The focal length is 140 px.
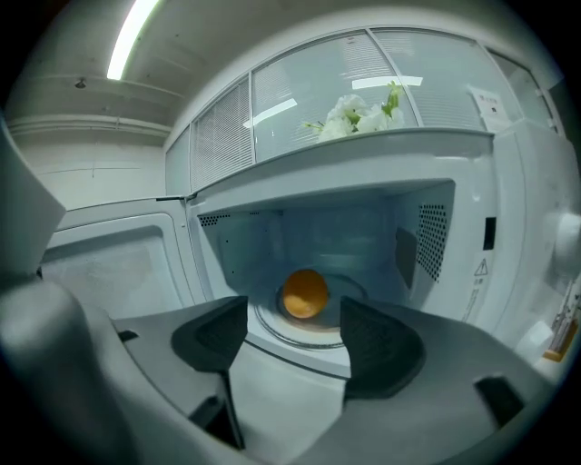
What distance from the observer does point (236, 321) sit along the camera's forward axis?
7.4 cm

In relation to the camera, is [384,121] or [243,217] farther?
[243,217]

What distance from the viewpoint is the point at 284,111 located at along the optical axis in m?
0.772

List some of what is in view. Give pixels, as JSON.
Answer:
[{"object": "glass turntable", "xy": [272, 329]}]

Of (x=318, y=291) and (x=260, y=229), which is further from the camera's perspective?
(x=260, y=229)

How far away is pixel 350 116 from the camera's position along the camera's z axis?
0.461 ft

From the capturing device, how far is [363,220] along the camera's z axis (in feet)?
1.042

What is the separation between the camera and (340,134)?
0.143 m

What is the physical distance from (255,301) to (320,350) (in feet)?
0.520

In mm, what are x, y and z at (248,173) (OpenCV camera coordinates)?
(-39, -53, 119)

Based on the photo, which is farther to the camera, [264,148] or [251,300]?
[264,148]

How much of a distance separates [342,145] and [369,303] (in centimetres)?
9.9

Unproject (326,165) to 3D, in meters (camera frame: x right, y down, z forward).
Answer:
(0.025, -0.045, 0.088)

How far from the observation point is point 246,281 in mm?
275

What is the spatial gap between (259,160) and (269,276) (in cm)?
87.8

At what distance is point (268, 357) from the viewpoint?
164mm

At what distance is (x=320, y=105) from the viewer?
66.5 cm

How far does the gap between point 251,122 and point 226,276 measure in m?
1.186
